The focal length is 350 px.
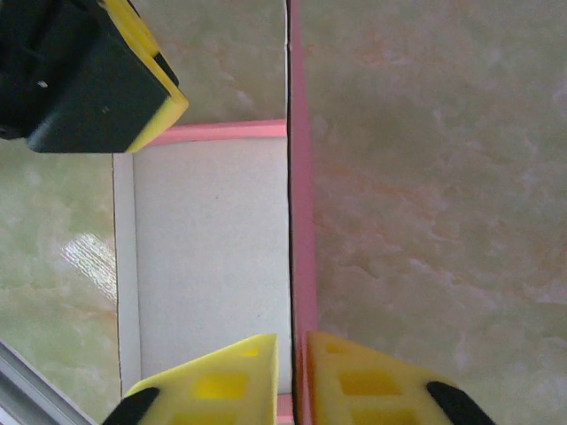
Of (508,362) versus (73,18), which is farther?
(508,362)

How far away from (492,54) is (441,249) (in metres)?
0.149

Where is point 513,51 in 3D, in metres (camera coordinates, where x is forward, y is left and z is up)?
(0.253, -0.169, 0.120)

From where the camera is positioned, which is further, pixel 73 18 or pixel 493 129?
pixel 493 129

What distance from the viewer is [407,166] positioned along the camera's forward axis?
25.3 centimetres

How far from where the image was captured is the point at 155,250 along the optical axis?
25.5 centimetres

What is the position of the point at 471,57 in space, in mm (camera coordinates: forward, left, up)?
(253, -138, 115)

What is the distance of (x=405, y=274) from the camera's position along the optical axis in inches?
9.91

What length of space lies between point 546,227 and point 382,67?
0.553ft

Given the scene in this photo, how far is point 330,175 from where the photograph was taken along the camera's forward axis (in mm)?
254

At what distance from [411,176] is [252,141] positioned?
120mm

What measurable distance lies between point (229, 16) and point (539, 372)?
349 millimetres

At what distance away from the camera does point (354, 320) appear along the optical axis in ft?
0.827

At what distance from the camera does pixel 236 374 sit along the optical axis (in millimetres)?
70

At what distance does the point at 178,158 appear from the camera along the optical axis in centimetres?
25.7

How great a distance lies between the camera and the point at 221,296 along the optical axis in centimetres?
25.4

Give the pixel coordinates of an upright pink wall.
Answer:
(301, 221)
